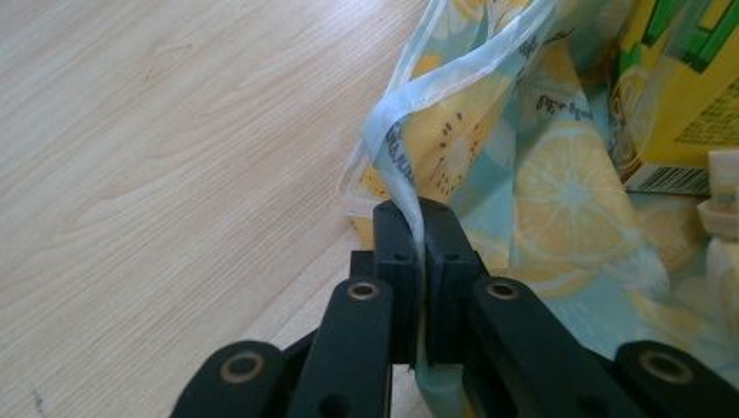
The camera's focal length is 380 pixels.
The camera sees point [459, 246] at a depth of 0.081 meters.
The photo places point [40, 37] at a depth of 0.247 meters.
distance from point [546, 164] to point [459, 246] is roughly 0.088 meters
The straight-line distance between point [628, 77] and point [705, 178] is 0.043 meters.
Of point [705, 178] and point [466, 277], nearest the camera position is point [466, 277].
